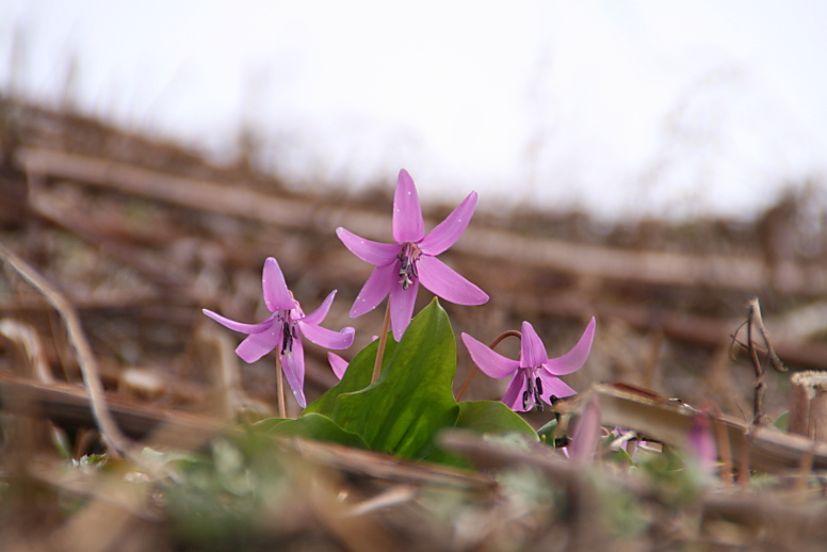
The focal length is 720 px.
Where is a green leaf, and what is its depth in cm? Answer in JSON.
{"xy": [407, 390], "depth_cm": 31.3}
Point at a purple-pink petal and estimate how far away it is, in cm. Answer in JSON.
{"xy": [407, 211], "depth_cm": 30.9}
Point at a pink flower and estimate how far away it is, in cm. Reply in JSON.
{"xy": [412, 258], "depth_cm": 32.6}
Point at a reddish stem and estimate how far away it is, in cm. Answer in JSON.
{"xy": [476, 369], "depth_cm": 32.8}
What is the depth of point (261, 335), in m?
0.347
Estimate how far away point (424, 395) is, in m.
0.312
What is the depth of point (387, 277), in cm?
33.6
